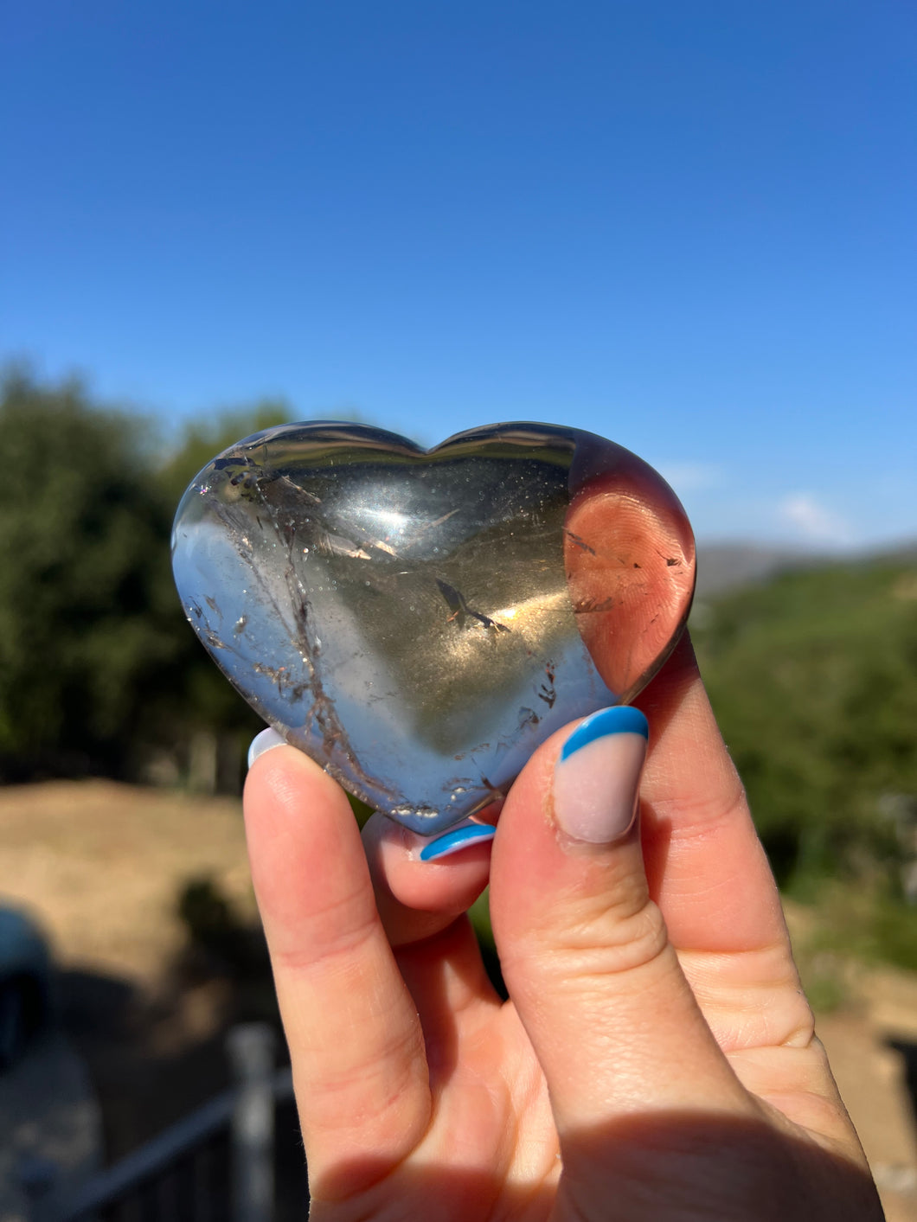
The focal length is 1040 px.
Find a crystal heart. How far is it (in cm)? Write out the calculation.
Position in the image: (429, 595)
Edges: (180, 591), (689, 599)
Size in the image = √((689 - 180)² + (599 - 591)²) = 509 px
True size ≈ 6.7 cm
Distance = focal length · true size / size in the image = 1040 · 6.7 / 509 = 13.7 cm
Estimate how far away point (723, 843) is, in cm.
16.3
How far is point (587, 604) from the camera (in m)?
0.133
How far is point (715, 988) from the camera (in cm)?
16.2
